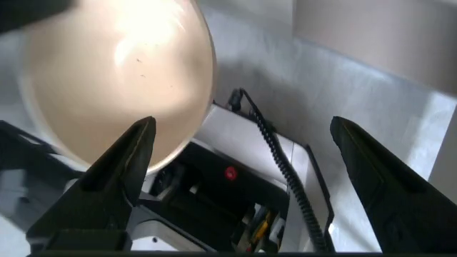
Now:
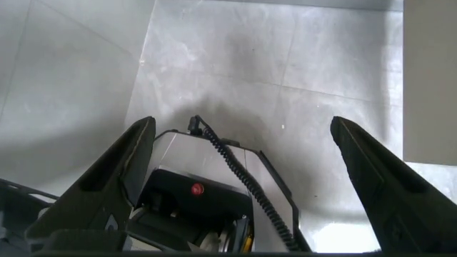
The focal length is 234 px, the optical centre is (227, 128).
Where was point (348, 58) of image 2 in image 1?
[380, 130]
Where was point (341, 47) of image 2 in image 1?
[377, 117]
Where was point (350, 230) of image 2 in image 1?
out of view
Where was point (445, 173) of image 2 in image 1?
out of view
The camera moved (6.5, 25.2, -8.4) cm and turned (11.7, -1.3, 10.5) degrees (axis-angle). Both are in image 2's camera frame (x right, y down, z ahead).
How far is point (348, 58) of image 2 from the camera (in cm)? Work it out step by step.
In image 1: (380, 130)
Lens distortion: small
With the camera's turn undone = (380, 130) rotated by (-11.7, 1.3, -10.5) degrees = (392, 149)
Shift in y = 149 - 58 = 91 px
Pixels from centre = 149 - 128 = 21 px
Depth = (focal length * move down - pixels from centre * move ahead) / shift = (234 * 25.2 - 21 * (-8.4)) / 91 = (5896.8 - (-176.4)) / 91 = 6073.2 / 91 = 66.7 cm
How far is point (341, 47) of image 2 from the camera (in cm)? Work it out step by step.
In image 1: (377, 117)
Lens distortion: small
With the camera's turn undone = (377, 117) rotated by (-11.7, 1.3, -10.5) degrees = (384, 137)
Shift in y = 137 - 47 = 90 px
Pixels from centre = 137 - 128 = 9 px
Depth = (focal length * move down - pixels from centre * move ahead) / shift = (234 * 25.2 - 9 * (-8.4)) / 90 = (5896.8 - (-75.6)) / 90 = 5972.4 / 90 = 66.4 cm
